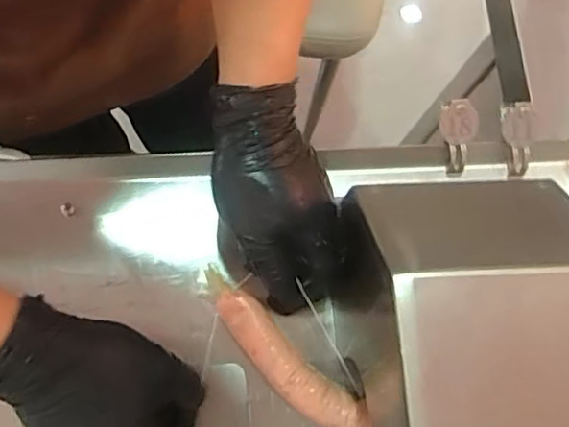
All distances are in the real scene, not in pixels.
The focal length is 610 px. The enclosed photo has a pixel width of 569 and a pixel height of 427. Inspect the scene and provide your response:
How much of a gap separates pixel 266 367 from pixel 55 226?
0.587 ft

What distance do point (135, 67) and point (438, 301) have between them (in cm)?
44.5

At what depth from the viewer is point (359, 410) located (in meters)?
0.39

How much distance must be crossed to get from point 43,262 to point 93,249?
3.5 cm

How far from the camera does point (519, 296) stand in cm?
29.5

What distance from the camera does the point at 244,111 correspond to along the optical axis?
354 mm

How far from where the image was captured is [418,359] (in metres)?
0.28

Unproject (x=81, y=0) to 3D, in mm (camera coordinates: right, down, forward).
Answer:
(-173, -181, 499)

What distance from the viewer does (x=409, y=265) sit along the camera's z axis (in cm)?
29.6

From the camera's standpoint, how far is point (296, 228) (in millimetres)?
361

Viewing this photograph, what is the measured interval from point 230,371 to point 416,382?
6.73 inches

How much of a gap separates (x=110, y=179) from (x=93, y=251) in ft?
0.18

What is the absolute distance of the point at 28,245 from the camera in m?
0.42

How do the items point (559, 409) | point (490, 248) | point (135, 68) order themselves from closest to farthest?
1. point (559, 409)
2. point (490, 248)
3. point (135, 68)

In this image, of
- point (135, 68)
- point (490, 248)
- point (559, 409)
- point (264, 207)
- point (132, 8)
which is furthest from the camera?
point (135, 68)

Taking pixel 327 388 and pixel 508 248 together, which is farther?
pixel 327 388

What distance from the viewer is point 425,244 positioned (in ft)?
1.01

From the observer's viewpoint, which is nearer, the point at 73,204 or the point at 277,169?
the point at 277,169

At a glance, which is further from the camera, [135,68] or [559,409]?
[135,68]

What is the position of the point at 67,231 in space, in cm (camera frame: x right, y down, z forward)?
(-15.6, 1.3, 42.7)

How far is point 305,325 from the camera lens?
0.43 m

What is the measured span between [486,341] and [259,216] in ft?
0.46

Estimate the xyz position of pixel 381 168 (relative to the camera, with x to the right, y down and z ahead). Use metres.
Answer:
(0.070, -0.034, 0.457)
